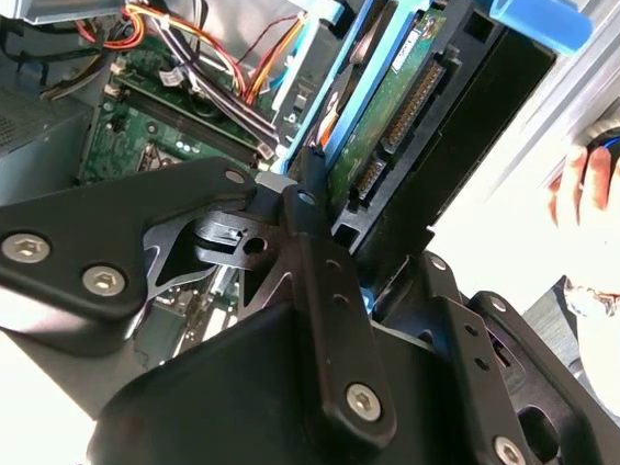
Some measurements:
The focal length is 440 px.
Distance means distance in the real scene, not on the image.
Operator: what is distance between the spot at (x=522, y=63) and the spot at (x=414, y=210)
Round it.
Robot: ~4cm.
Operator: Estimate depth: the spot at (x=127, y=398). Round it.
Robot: ~6cm.
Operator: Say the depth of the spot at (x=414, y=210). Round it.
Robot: ~11cm.
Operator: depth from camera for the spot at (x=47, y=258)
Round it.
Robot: ~7cm.
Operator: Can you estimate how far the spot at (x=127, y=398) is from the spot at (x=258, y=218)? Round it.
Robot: ~6cm.
